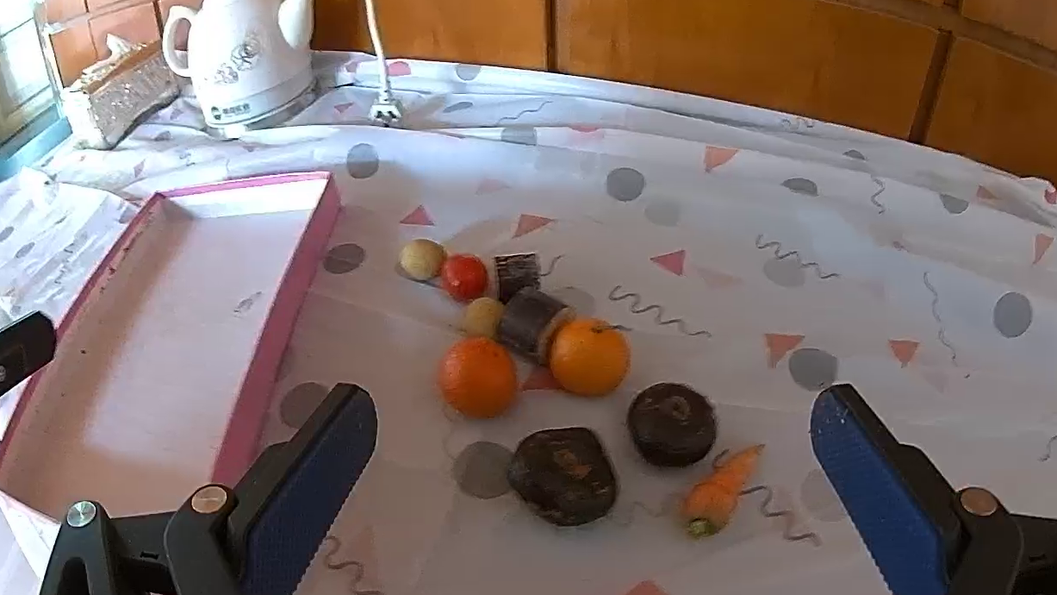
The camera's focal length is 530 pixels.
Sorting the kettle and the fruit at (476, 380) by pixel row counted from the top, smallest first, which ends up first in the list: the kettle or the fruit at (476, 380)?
the kettle
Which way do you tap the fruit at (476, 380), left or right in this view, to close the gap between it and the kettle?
left
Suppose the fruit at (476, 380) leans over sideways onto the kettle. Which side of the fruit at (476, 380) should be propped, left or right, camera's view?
left
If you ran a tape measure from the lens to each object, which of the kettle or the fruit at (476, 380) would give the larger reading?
the kettle
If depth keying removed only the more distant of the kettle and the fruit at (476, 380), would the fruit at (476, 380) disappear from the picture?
no
